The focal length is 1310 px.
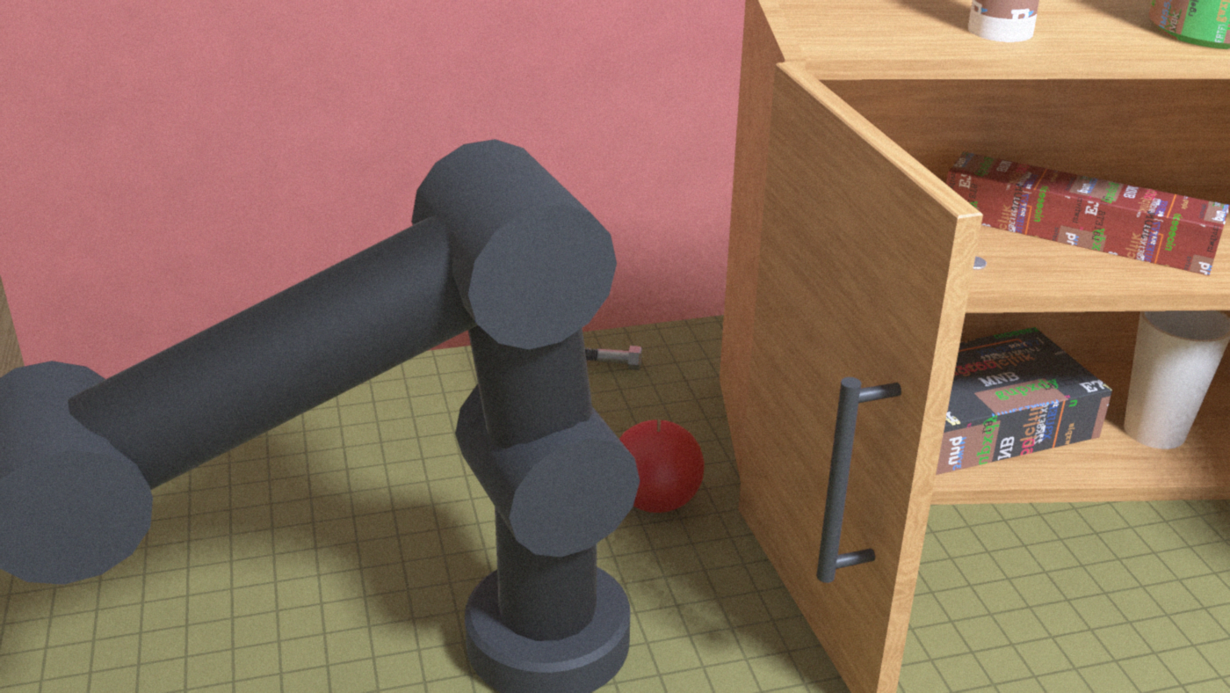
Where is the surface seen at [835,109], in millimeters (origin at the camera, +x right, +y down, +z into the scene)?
(127, -137, 758)

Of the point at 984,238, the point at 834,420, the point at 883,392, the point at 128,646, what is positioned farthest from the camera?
the point at 984,238

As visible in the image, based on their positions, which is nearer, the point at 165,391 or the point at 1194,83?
the point at 165,391

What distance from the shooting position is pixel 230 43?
136.8 cm

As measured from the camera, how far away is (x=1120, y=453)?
1.06 m

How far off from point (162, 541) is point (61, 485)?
0.33 meters

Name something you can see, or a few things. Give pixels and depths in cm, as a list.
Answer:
- cup (1172, 373): 102.7 cm

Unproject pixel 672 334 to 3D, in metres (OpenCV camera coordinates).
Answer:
(0.054, -0.011, 1.236)

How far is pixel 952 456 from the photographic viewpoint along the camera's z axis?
103.2 cm

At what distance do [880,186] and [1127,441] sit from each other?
487 millimetres

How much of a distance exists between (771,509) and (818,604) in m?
0.09

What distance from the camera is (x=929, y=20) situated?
898 mm

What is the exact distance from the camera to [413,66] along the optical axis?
4.694 feet

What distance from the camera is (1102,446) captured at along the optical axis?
42.25 inches

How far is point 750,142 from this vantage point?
3.193 feet

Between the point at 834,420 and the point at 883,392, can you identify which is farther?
the point at 834,420

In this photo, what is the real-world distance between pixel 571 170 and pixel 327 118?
0.945 ft

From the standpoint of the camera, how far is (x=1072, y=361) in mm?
1091
